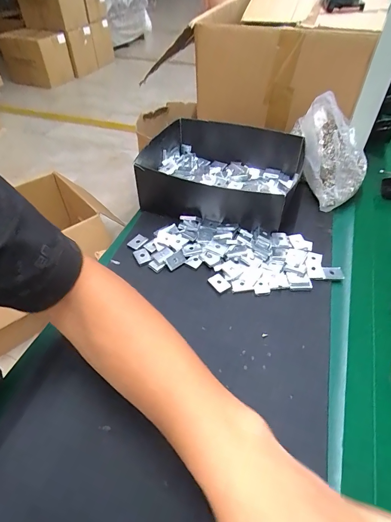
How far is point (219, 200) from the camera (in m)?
0.507
